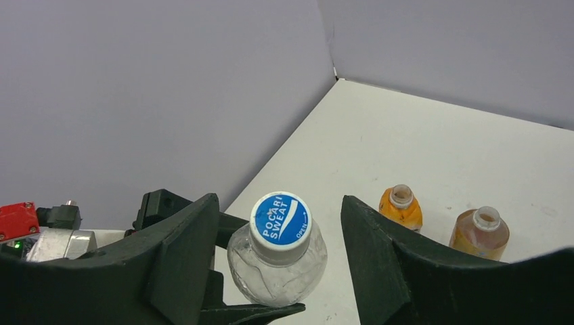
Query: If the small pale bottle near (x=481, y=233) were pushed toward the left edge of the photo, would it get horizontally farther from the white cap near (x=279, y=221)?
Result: no
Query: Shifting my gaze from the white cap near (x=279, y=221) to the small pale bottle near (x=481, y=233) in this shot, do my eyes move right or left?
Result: right
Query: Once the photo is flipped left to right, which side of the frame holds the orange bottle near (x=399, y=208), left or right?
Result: left
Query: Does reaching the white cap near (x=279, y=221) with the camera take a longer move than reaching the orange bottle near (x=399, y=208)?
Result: no
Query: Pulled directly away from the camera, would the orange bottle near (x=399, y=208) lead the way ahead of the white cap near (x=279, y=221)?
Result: yes
